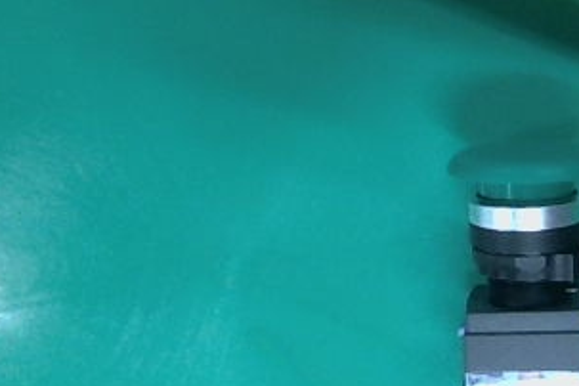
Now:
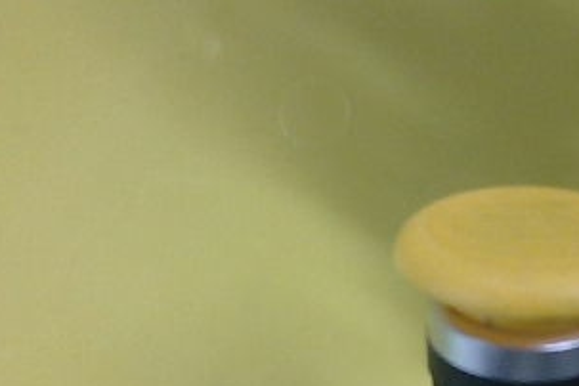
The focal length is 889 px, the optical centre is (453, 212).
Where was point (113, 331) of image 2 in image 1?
out of view
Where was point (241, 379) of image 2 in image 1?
out of view
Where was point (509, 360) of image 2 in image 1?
moved
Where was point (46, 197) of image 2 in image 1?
out of view
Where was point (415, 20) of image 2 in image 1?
out of view
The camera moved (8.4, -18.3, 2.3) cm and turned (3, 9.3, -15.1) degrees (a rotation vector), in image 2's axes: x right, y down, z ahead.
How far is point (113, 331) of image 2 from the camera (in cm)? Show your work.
Same point in image 1: out of view, so can't triangulate
Estimated depth ≈ 20.7 cm
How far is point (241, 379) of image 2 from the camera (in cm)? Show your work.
Same point in image 1: out of view, so can't triangulate
Estimated depth ≈ 20.7 cm
